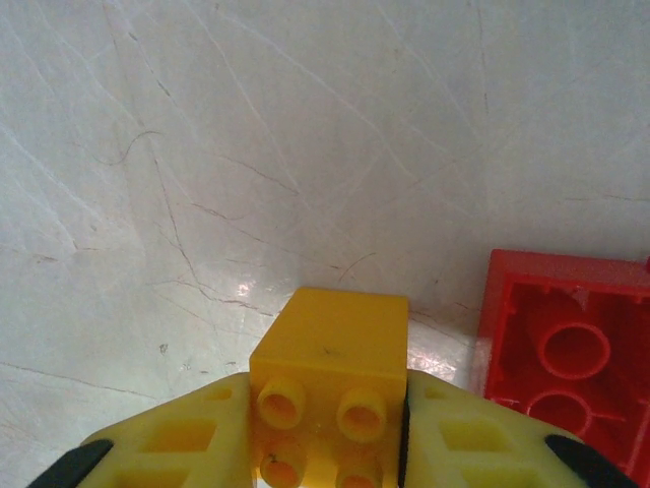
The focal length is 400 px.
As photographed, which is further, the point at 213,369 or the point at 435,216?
the point at 213,369

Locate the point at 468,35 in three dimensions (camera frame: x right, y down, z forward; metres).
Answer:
(0.033, -0.047, 0.089)

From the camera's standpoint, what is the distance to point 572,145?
0.296ft

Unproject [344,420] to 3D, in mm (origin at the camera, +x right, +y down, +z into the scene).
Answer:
(5, 34, 77)

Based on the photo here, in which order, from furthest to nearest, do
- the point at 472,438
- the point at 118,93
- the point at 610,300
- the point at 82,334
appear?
the point at 82,334
the point at 118,93
the point at 610,300
the point at 472,438

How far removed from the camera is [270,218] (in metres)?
0.11

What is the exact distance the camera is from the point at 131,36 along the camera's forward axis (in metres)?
0.11

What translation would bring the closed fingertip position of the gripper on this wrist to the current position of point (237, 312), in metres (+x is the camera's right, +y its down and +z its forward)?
(-0.027, -0.014, 0.031)

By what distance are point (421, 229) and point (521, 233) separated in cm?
2.4

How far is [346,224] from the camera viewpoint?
0.353 ft

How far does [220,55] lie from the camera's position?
0.10 metres

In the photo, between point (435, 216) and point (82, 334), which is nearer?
point (435, 216)

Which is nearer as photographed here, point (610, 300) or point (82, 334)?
point (610, 300)

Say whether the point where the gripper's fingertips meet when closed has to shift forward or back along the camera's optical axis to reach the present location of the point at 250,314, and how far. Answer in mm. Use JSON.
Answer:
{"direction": "forward", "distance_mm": 30}

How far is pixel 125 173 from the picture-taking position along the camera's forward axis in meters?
0.12

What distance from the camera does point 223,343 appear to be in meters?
0.13

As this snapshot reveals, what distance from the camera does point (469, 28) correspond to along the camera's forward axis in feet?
0.29

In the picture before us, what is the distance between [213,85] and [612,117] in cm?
9.6

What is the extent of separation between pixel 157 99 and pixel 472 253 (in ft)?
0.31

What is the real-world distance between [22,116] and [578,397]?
0.17 m

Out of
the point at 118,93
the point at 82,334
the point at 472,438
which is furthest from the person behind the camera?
the point at 82,334

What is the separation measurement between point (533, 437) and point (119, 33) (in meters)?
0.13

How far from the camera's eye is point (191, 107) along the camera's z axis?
10.9 cm

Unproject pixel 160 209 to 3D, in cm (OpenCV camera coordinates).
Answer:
(-4.8, -1.1, 12.0)

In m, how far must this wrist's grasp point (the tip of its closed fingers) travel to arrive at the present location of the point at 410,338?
0.03

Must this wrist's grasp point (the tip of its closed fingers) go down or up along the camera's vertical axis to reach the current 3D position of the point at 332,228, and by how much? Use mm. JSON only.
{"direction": "up", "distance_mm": 40}

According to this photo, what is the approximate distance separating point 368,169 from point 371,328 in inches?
1.58
